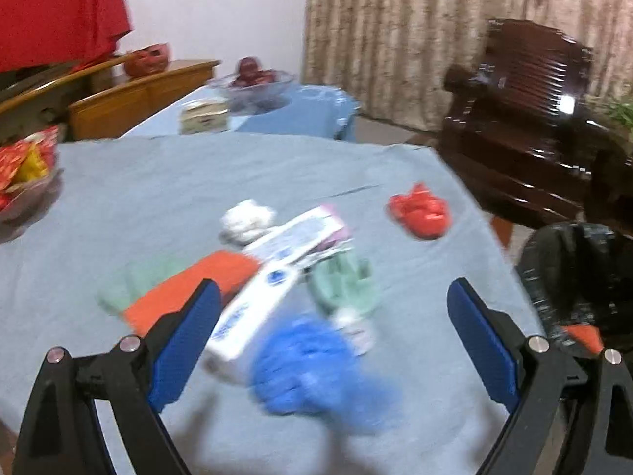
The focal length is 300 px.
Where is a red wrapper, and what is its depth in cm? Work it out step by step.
Pixel: (419, 210)
Edges: (406, 231), (434, 195)
Size in pixels = √((434 − 406)² + (231 − 195)²) = 46 px
Physical size ≈ 6.0 cm
Distance from the camera = focal length × physical size ÷ size in pixels = 300 × 6.0 ÷ 46 = 39.1 cm
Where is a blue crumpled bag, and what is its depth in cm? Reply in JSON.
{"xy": [318, 376], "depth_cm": 18.1}
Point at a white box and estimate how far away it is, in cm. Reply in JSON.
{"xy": [259, 308], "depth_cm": 21.8}
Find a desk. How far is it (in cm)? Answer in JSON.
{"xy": [146, 185], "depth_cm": 45.9}
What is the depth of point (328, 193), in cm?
45.8
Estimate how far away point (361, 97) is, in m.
2.384
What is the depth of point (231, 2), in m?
1.671
